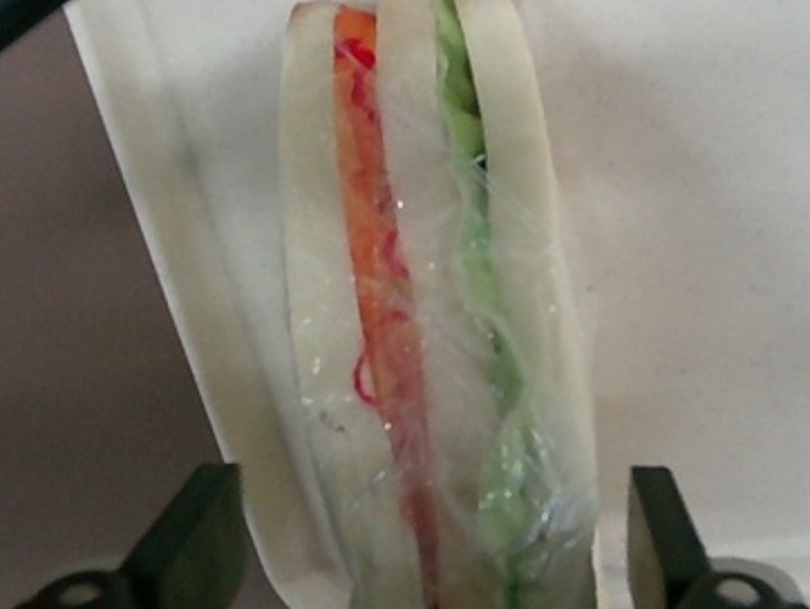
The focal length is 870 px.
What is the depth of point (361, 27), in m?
0.161
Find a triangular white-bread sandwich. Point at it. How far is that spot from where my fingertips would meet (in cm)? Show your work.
Where the fingertips would meet: at (440, 493), depth ≈ 16.3 cm
Triangular white-bread sandwich: at (446, 406), depth ≈ 14.4 cm
Ahead = object depth - fingertip depth = 14.4 - 16.3 = -1.9 cm
Right of the fingertips ≈ 0.2 cm
Down from the fingertips ≈ -2.1 cm
Straight-line distance = √(ahead² + right² + down²) = √((-1.9)² + 0.2² + (-2.1)²) = 2.8 cm
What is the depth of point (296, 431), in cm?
22.7
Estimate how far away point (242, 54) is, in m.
0.191
